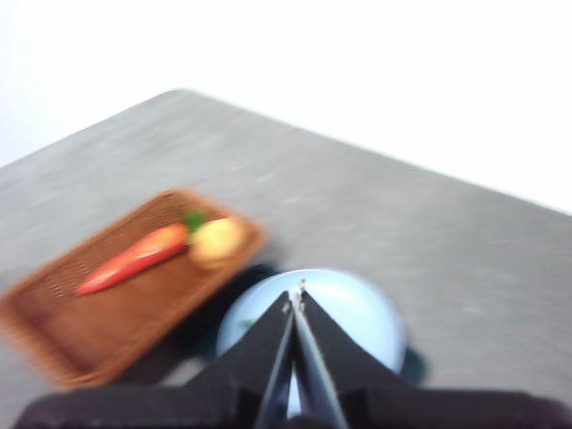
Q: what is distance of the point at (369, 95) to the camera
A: 0.793 metres
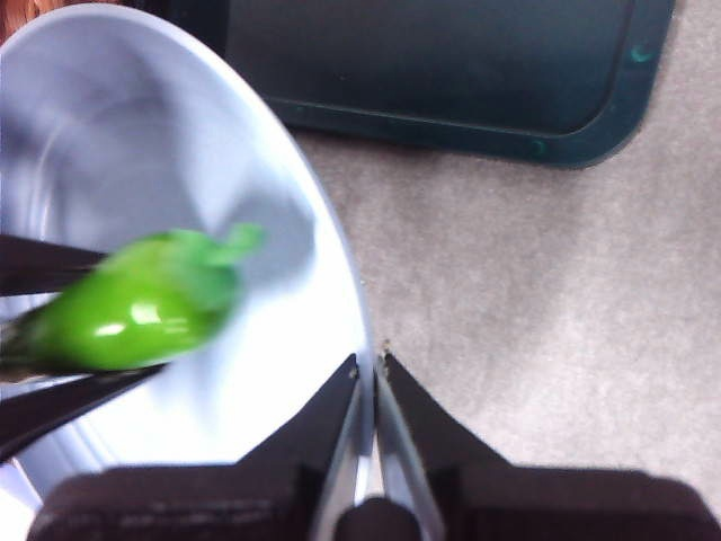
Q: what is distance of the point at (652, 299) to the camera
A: 0.179 metres
